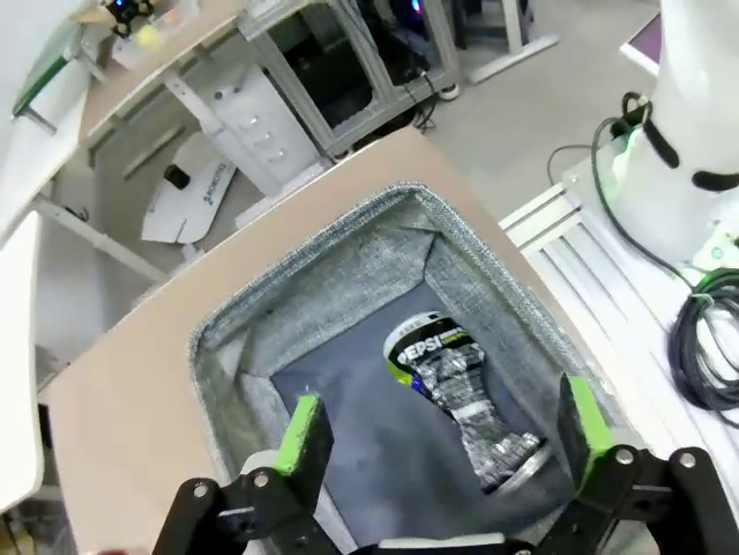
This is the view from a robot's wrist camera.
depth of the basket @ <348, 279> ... 34 centimeters
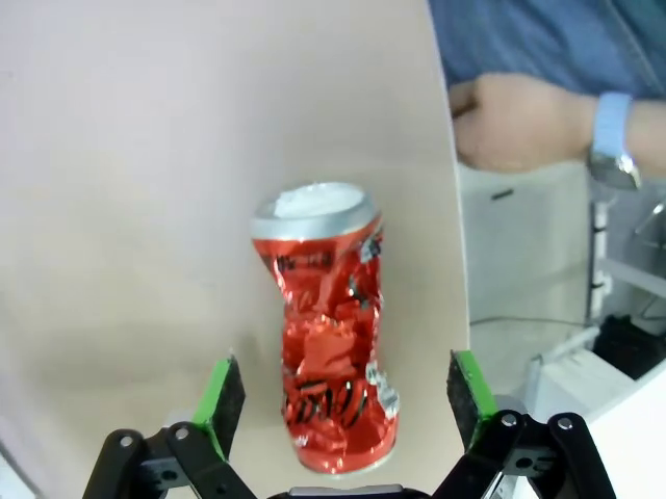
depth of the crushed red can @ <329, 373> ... 15 centimeters
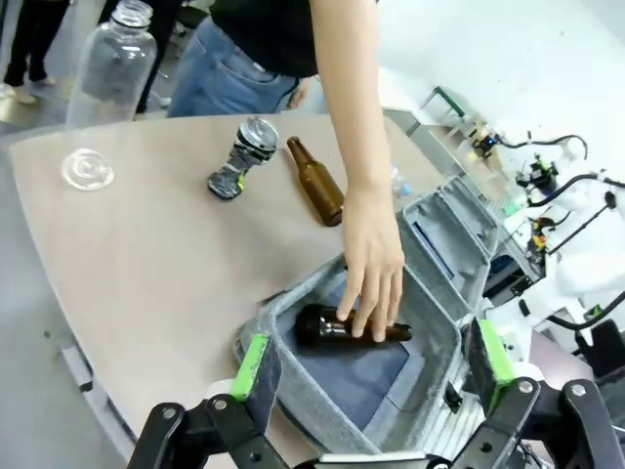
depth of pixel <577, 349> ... 212 centimeters
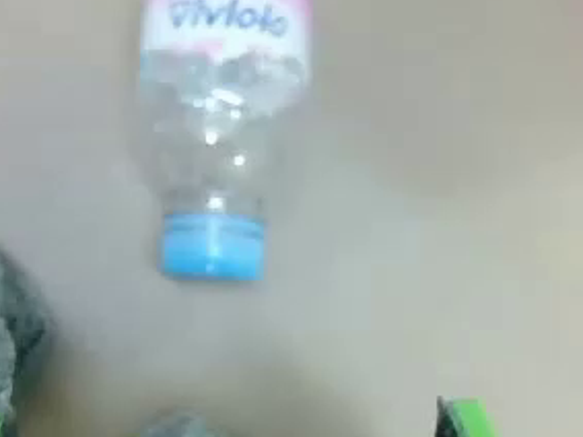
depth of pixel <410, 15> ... 29 centimeters
